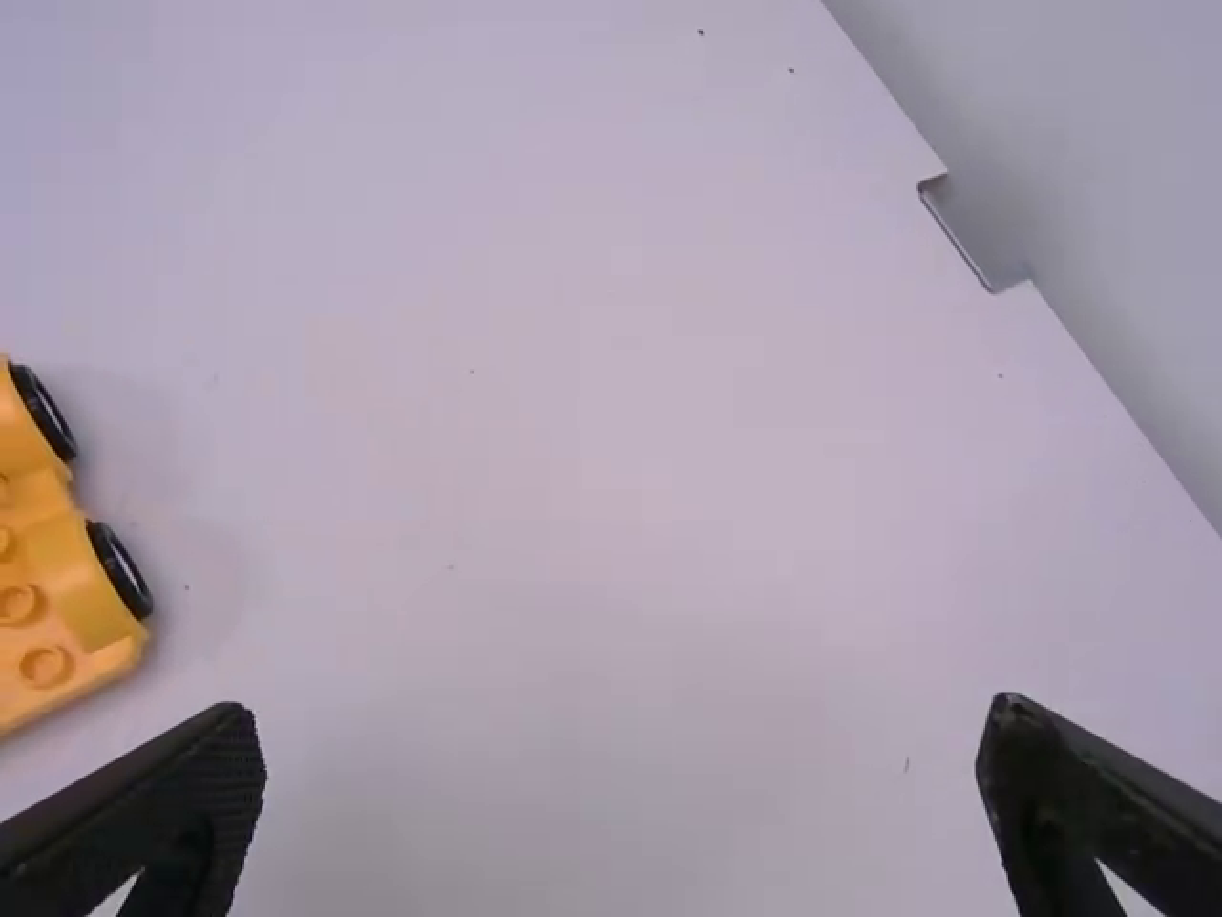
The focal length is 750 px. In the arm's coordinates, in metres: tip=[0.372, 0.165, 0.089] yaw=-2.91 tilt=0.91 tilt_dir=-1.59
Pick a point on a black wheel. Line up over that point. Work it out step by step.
Black wheel: at (121, 568)
Spot straight below the gripper: (479, 775)
Offset right in the picture ≈ -0.094 m
Offset up in the picture ≈ 0.045 m
Picture right, in the arm's axes = (cos(yaw), sin(yaw)) = (cos(-2.91), sin(-2.91)) = (-0.973, -0.230)
Picture up, in the arm's axes = (-sin(yaw), cos(yaw)) = (0.230, -0.973)
Move = offset right * picture right + offset up * picture up = -0.094 * (-0.973, -0.230) + 0.045 * (0.230, -0.973) = (0.102, -0.022) m
Goal = tip + move = (0.372, 0.165) + (0.102, -0.022) = (0.474, 0.143) m
Length of the move = sqrt(0.102^2 + (-0.022)^2) = 0.104 m
Lined up before the move (within 0.02 m)? 0.104 >= 0.02, so no
